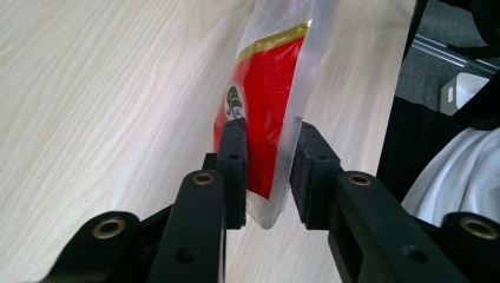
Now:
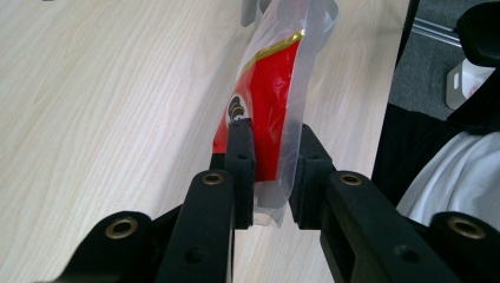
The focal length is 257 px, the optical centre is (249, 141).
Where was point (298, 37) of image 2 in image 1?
moved
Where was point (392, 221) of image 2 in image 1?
on the gripper
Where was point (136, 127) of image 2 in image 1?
[116, 87]
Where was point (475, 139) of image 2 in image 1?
[486, 133]
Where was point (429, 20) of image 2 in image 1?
[425, 36]
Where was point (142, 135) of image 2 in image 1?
[122, 95]
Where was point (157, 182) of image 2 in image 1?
[135, 148]
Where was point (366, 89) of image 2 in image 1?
[374, 66]
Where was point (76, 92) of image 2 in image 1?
[49, 44]
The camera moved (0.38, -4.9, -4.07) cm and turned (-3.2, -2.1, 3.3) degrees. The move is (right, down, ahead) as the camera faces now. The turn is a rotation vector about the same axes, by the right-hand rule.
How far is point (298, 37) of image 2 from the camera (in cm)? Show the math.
Match in image 1: it moved, so can't triangulate
Estimated depth ~ 9.7 cm
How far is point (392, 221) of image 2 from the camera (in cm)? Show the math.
Match in image 1: it moves with the camera, so can't triangulate
Estimated depth ~ 6.0 cm
